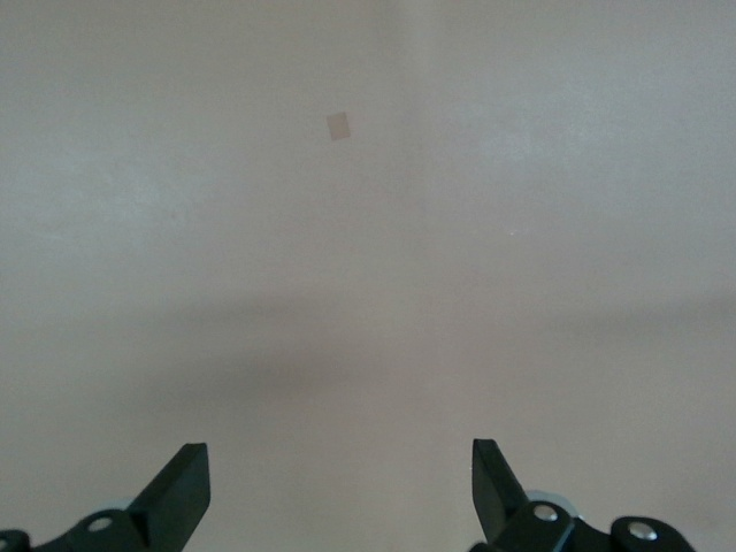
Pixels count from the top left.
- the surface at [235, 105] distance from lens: 524 mm
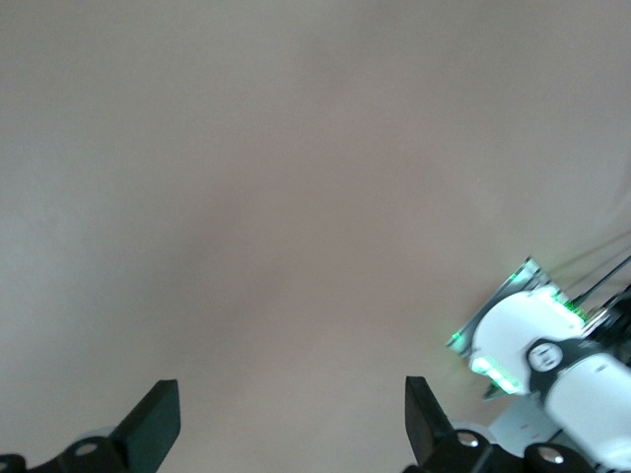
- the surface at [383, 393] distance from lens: 631 mm
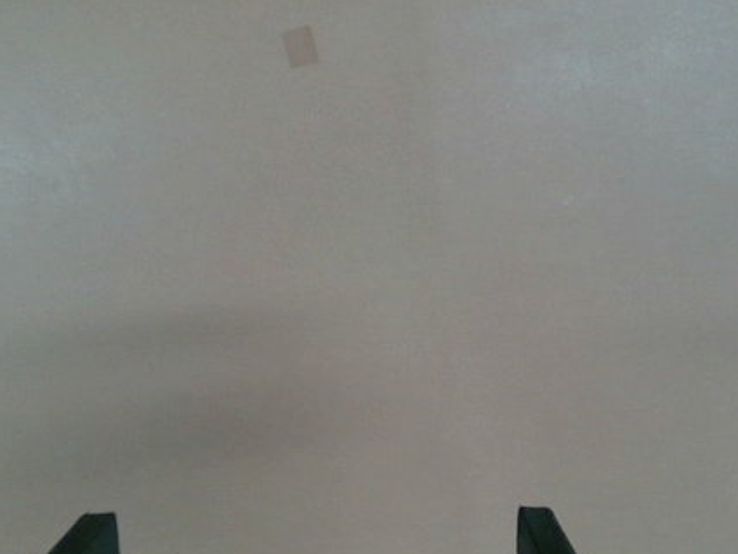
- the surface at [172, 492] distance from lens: 593 mm
